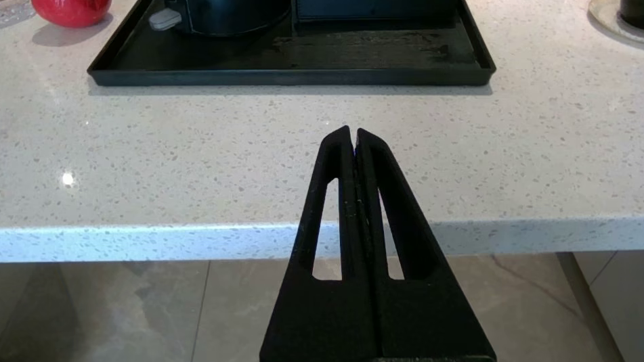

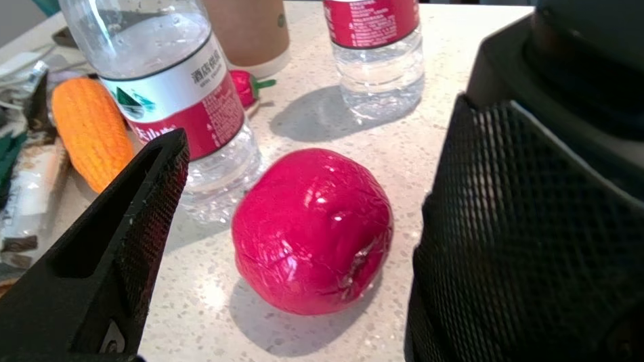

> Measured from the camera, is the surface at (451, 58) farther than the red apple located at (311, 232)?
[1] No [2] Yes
2
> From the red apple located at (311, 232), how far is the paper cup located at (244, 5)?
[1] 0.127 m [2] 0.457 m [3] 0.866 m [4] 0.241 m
4
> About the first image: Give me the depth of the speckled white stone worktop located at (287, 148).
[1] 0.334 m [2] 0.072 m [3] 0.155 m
1
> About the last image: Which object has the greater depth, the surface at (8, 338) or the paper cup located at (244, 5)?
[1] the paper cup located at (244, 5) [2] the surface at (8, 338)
1
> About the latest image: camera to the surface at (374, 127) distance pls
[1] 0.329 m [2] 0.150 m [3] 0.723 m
1
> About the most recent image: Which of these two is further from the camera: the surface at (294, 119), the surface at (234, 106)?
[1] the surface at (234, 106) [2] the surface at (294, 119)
2
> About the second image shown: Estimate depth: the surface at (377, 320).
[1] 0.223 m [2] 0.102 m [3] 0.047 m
1
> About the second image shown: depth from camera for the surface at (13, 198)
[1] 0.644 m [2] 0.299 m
2
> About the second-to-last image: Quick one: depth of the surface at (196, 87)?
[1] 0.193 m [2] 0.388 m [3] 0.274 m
2
